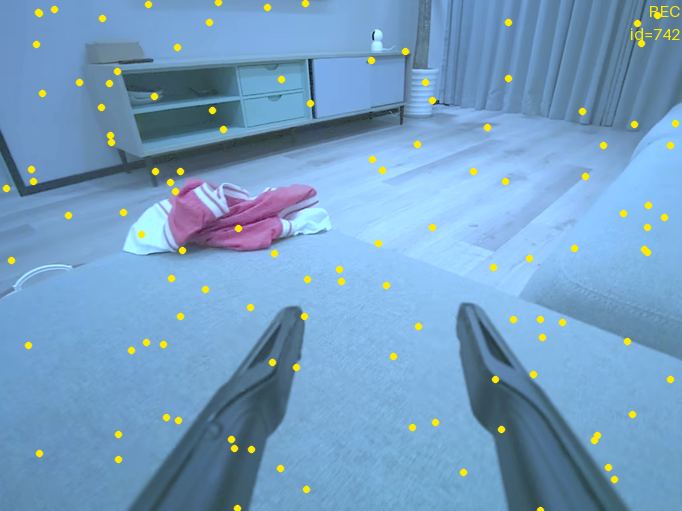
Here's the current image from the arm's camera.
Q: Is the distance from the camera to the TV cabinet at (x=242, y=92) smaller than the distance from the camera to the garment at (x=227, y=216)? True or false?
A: false
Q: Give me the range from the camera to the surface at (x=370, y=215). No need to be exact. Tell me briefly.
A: Roughly 150 centimetres from the viewpoint.
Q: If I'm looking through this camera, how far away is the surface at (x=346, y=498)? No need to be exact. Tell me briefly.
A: Roughly 20 centimetres.
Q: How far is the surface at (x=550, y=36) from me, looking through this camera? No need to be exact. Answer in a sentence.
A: It's about 306 centimetres away.
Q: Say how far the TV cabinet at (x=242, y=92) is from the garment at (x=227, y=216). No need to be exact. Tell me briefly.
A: Around 176 centimetres, point to point.
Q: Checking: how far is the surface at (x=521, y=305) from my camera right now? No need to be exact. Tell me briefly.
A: About 36 centimetres.
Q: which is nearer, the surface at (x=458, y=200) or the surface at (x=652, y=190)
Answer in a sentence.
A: That's the surface at (x=652, y=190).
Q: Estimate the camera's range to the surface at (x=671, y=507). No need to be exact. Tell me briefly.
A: Maybe 17 centimetres.
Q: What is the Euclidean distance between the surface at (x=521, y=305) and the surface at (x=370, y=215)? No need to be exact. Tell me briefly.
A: Approximately 116 centimetres.
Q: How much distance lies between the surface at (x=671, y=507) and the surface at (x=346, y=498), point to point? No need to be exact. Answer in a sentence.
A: My estimate is 17 centimetres.
